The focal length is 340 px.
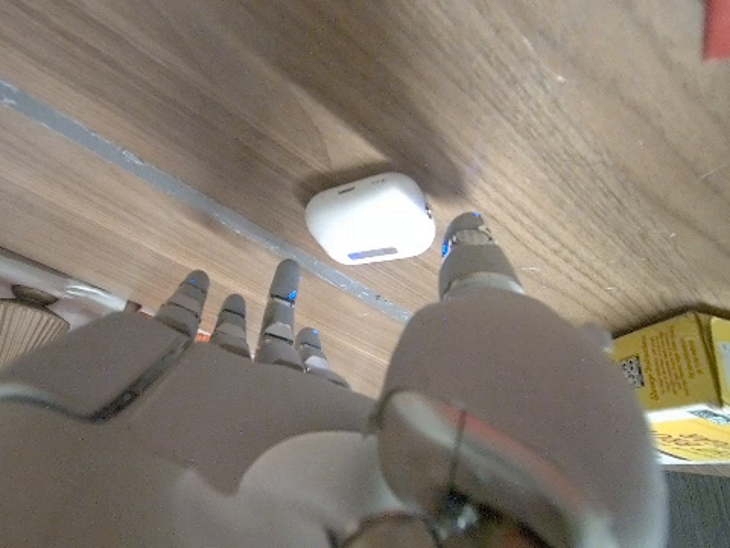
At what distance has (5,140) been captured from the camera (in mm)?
175

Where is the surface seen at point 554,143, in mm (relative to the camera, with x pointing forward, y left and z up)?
(134, -67, 43)

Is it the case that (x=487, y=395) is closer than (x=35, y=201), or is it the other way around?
(x=487, y=395)

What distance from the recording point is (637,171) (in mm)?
139

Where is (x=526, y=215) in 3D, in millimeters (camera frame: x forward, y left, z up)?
(165, -72, 24)

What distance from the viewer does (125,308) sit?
1.217ft

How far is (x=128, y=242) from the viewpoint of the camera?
0.832ft

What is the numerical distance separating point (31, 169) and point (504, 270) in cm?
27.7

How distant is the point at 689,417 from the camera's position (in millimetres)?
195

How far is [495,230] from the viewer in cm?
17.7

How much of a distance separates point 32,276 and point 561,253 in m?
0.469

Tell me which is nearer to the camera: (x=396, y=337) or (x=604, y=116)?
(x=604, y=116)

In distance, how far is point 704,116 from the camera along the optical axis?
0.120 m

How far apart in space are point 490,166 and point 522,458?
0.401 feet

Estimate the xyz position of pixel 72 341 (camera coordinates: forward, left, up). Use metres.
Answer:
(0.058, 0.056, -0.012)

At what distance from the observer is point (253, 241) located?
0.725 feet

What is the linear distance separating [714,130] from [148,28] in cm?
19.2

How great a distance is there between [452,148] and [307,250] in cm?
11.1

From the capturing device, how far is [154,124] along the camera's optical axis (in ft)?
0.497

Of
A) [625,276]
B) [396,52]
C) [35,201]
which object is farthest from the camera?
[35,201]

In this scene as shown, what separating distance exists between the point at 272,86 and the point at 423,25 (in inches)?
2.24

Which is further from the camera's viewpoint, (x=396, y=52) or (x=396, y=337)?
(x=396, y=337)

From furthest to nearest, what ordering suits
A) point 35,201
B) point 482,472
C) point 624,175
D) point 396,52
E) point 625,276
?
1. point 35,201
2. point 625,276
3. point 624,175
4. point 396,52
5. point 482,472
